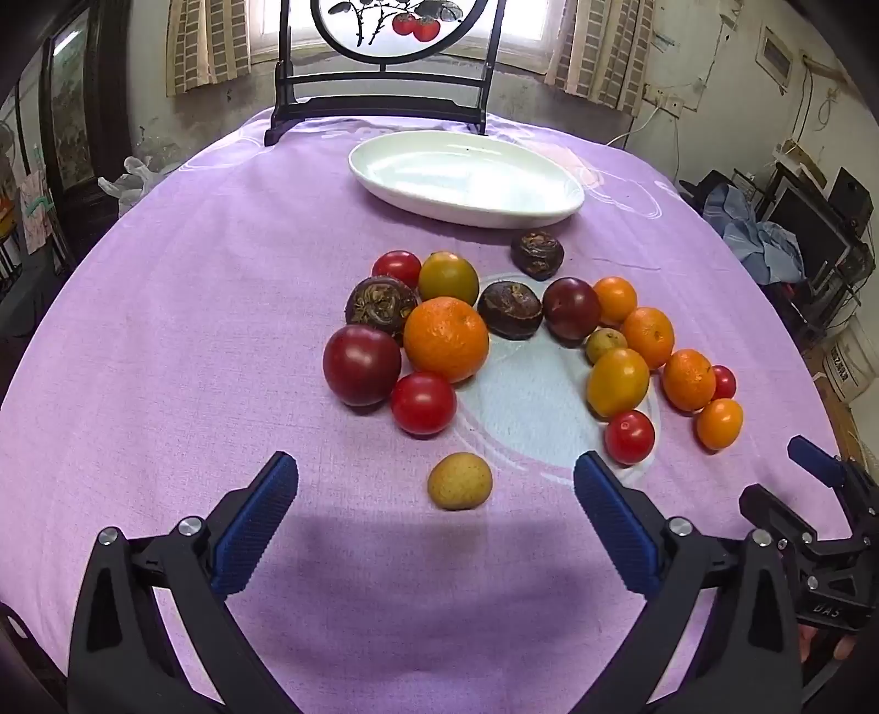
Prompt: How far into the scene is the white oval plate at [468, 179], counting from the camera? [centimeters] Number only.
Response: 34.7

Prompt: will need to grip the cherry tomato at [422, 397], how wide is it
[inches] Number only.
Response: 1.2

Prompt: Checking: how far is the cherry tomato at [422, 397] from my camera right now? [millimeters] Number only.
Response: 152

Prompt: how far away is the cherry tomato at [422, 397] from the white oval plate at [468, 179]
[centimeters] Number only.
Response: 30.1

